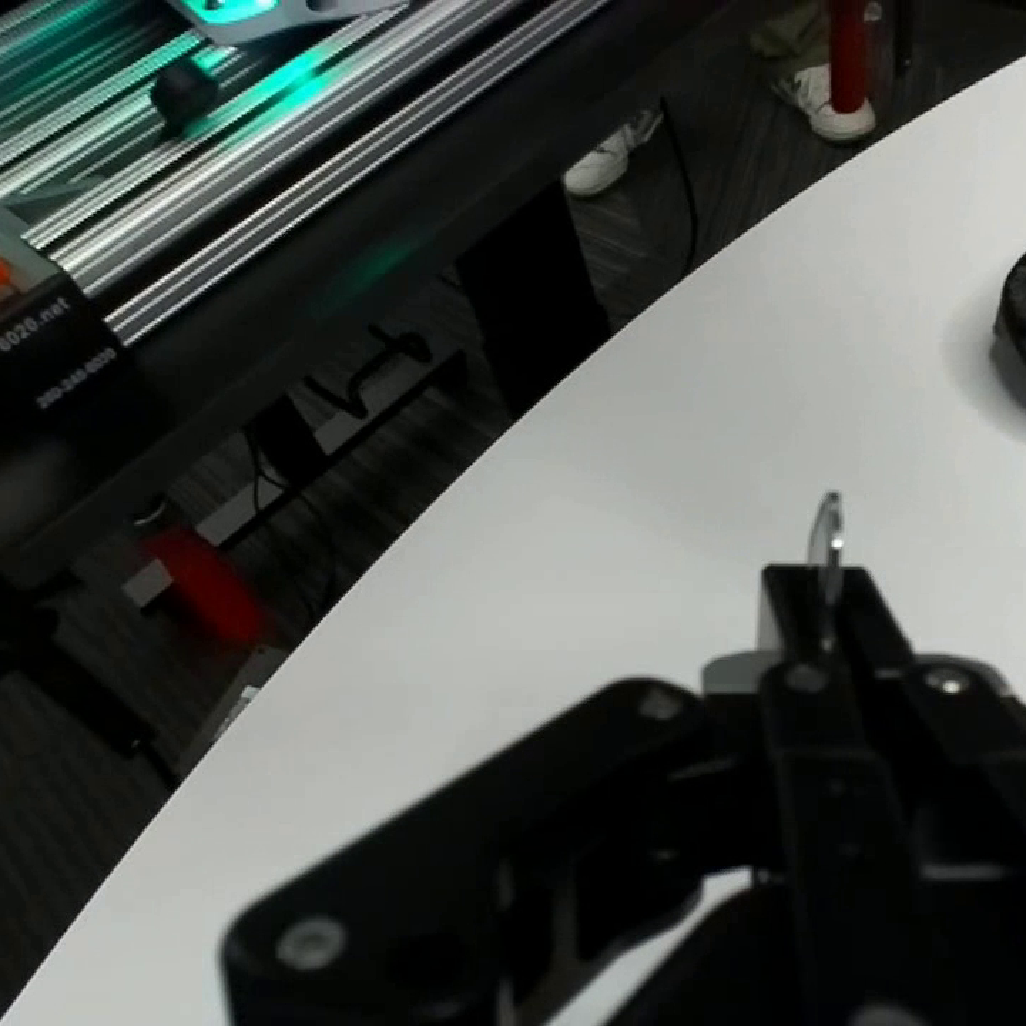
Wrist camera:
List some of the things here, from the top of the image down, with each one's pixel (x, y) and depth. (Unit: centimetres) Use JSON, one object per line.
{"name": "white shoe", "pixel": [808, 90], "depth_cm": 185.1}
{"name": "white shoe", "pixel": [597, 171], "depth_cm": 188.7}

